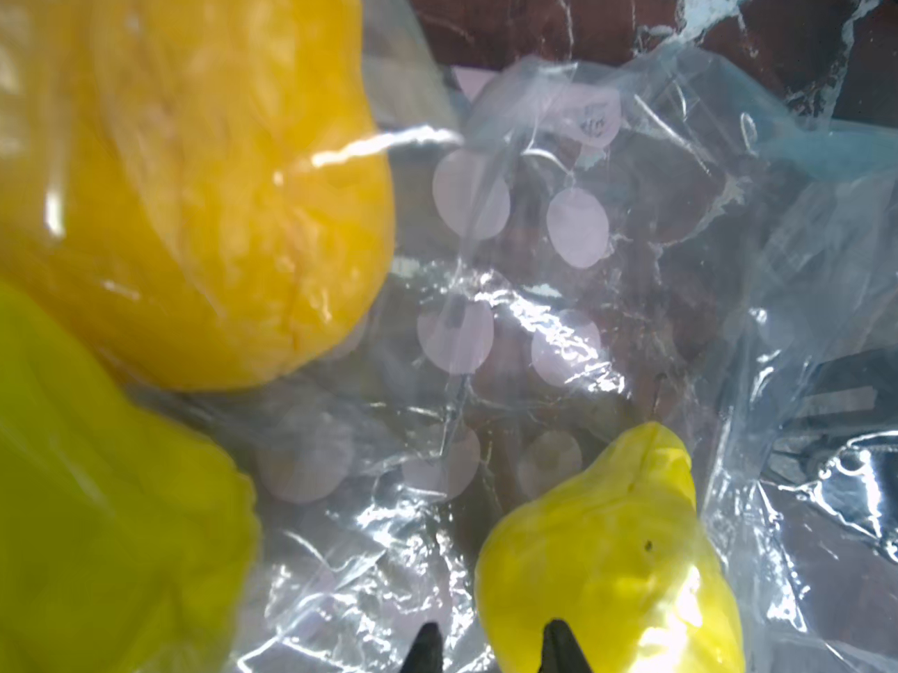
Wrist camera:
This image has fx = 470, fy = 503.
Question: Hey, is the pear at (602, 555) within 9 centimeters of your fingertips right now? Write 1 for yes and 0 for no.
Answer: 1

